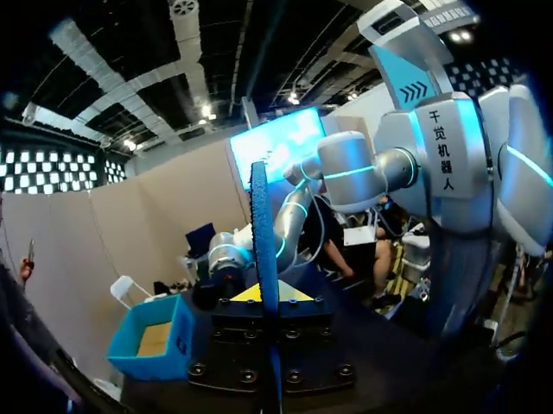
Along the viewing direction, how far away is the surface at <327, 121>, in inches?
The depth is 90.8 in.
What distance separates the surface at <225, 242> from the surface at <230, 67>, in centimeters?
It's about 580.7 cm.
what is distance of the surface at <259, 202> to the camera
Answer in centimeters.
The camera is 8.3 cm from the surface at <259, 202>.
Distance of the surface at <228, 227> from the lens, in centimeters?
236.8 cm, roughly.
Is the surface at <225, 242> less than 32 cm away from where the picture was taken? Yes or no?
no
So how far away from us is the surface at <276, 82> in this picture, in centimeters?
Estimated at 560.3 cm.
